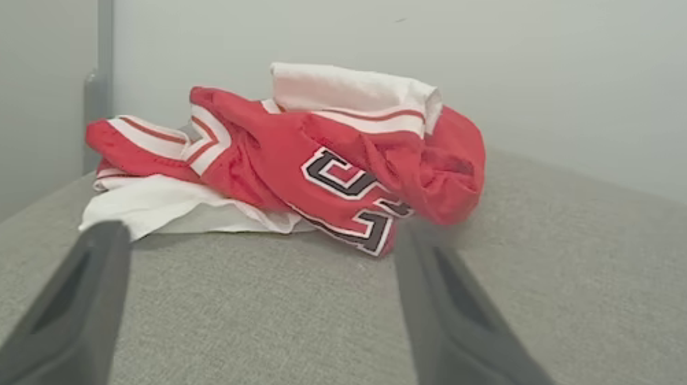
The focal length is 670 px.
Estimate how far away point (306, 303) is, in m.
0.34
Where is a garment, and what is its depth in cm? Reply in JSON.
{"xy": [305, 156], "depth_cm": 37.0}
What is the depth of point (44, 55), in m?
0.84
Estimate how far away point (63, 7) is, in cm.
83.7
